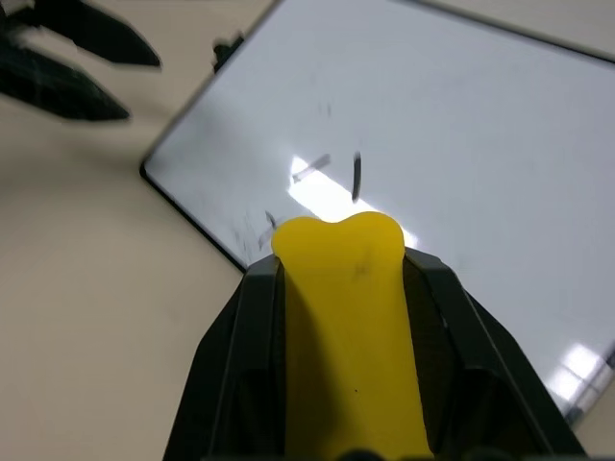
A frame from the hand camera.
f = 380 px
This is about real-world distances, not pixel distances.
From pixel (306,258) to pixel (258,319) it is 29 mm.
Out of pixel (298,174) and pixel (254,363), closest to the camera is pixel (254,363).
Depth-wise, of pixel (380,199) and pixel (258,319), the nearer is pixel (258,319).
As far as I can tell, pixel (412,421) is 77 mm from the camera.
In camera coordinates, pixel (301,230) has a depth of 99 mm.
